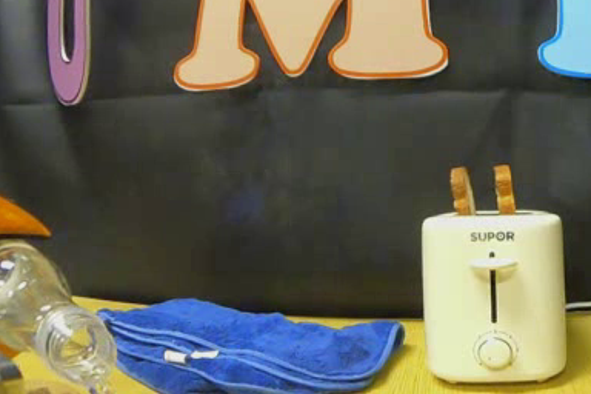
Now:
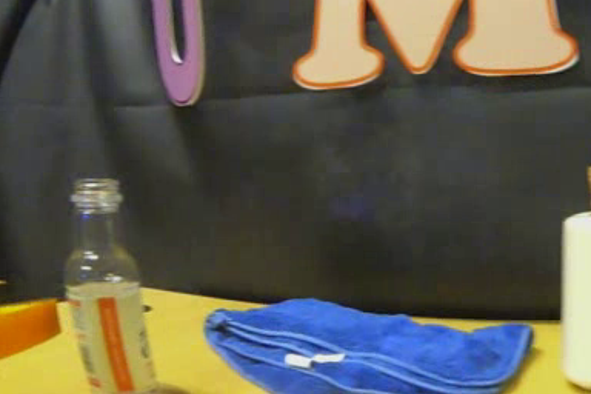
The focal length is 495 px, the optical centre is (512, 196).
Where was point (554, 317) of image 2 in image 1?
[418, 314]
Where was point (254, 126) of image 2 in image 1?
[136, 127]
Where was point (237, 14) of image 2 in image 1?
[127, 14]
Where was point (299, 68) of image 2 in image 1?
[179, 69]
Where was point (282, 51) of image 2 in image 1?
[164, 52]
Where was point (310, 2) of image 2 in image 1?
[194, 3]
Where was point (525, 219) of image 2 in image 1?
[392, 219]
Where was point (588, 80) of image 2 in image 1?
[460, 84]
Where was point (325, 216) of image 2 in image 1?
[203, 216]
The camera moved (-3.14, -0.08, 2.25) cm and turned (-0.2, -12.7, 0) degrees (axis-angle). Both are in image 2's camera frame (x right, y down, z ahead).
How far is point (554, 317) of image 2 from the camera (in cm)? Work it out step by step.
In image 1: (418, 314)
Lens distortion: too large to triangulate
Depth by eye ≈ 70.2 cm
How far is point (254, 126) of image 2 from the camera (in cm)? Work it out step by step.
In image 1: (136, 127)
Lens distortion: too large to triangulate
Depth by eye ≈ 66.8 cm
